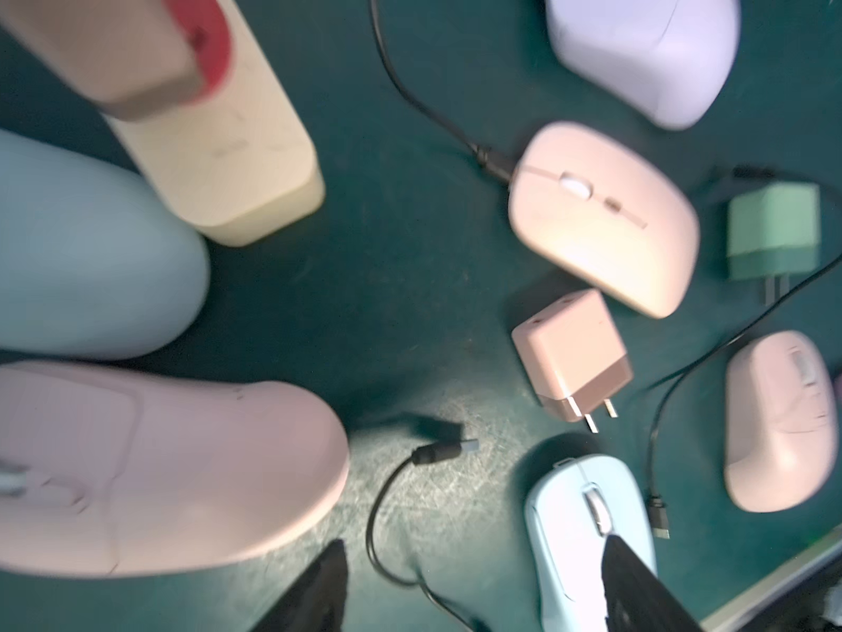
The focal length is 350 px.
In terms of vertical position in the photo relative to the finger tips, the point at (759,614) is further down.
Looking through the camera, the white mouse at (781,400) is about 20.3 cm away.
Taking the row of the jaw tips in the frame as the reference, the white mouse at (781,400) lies above it.
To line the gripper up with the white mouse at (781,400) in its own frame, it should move 17.6 cm to the right and 3.1 cm down.
